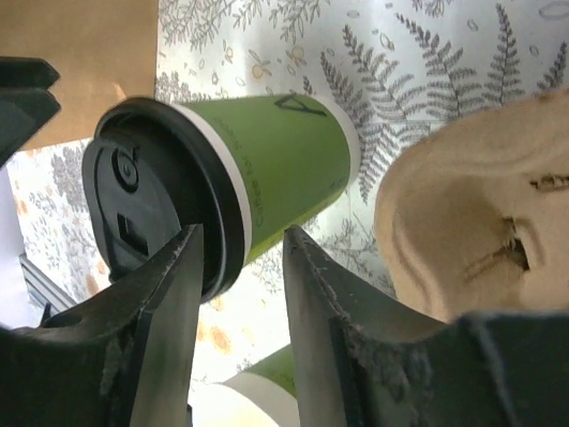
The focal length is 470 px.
The black plastic lid near (155, 180) is positioned to the gripper's left.
Compared with the fingertips, the cup near (235, 164) sits off to the side by 3 millimeters to the left.
